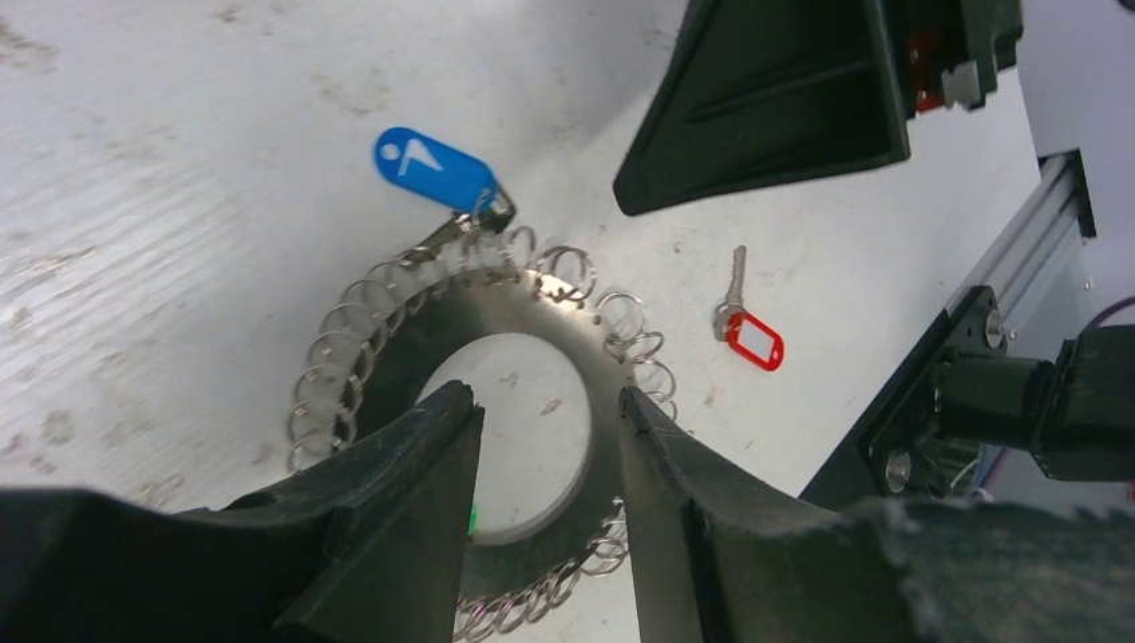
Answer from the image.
### So if the blue tag seen at (423,166) were to go to where the red tag seen at (754,340) is, what's that move in the camera's left/right, up/down and forward/back? No need to be exact.
16 centimeters to the right / 7 centimeters down / 10 centimeters forward.

### is the blue tag seen at (423,166) too wide for a gripper opening of 4 centimeters? (yes/no)
No.

